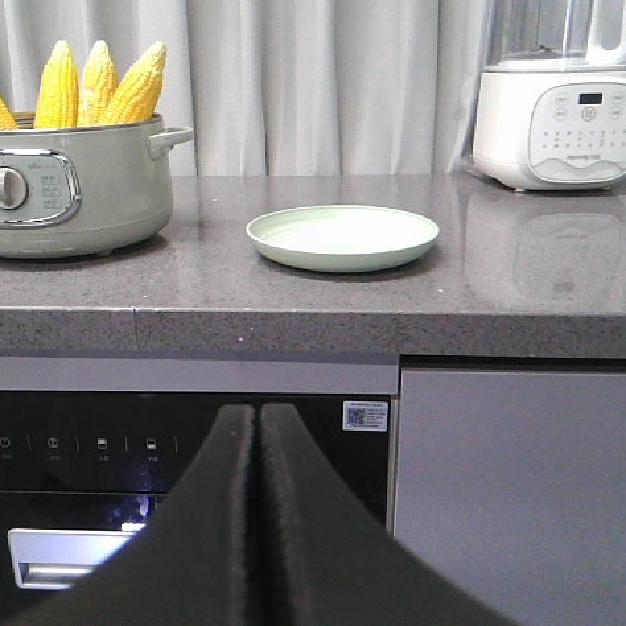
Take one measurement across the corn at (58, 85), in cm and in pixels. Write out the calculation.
Actual size ≈ 4.4 cm
Endpoints: (40, 83), (78, 89)
Size in pixels = √((78 - 40)² + (89 - 83)²) = 38 px
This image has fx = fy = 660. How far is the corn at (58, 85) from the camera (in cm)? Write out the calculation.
Depth = focal length · actual size / size in pixels = 660 · 4.4 / 38 = 76.4 cm
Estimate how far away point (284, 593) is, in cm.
7.0
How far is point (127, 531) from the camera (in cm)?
65.5
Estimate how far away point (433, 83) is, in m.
1.070
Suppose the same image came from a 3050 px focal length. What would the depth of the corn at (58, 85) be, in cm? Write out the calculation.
Depth = focal length · actual size / size in pixels = 3050 · 4.4 / 38 = 353.2 cm
